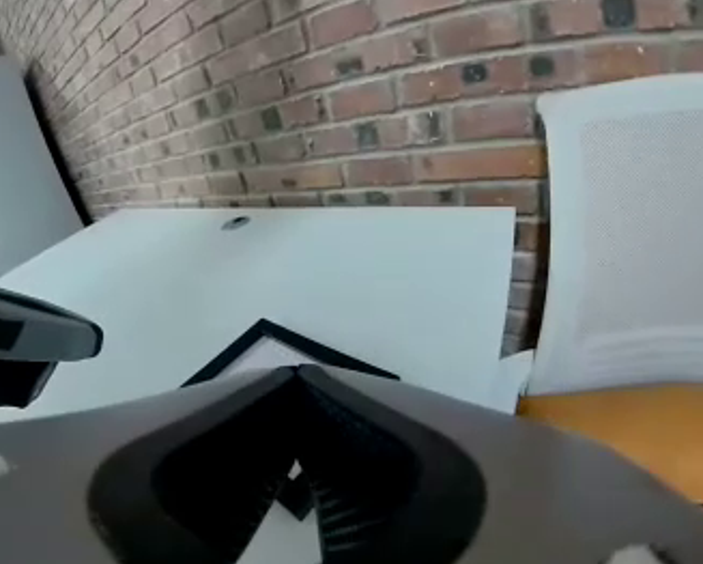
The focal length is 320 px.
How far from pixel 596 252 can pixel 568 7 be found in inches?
11.21

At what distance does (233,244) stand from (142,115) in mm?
503

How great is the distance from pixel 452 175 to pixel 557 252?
186 millimetres

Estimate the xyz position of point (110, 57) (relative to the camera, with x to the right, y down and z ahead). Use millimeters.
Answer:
(-623, -566, 566)

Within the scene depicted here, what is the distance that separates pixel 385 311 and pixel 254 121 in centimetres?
44.2

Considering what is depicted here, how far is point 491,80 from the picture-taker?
0.354m

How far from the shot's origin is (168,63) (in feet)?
1.702

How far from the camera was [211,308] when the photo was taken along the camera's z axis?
377 millimetres

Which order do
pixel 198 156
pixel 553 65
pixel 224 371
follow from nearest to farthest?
pixel 224 371
pixel 553 65
pixel 198 156

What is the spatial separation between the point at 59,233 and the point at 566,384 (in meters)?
1.642

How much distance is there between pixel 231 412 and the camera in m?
0.077

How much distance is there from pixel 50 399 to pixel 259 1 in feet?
2.087

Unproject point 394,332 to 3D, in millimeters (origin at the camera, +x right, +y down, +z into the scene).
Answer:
(38, 45, 292)

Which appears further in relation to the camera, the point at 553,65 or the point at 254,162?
the point at 254,162

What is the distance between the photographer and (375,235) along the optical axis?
0.442 metres

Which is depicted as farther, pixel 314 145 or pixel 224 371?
pixel 314 145

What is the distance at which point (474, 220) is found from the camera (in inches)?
16.33

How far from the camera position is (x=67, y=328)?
16.0 cm

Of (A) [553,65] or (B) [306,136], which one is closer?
(A) [553,65]

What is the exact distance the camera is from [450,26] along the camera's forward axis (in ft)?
1.074

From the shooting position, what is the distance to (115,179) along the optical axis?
893mm

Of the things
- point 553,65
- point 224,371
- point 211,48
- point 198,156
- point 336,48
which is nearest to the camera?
point 224,371

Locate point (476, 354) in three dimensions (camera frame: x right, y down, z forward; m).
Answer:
(0.097, 0.057, 0.254)
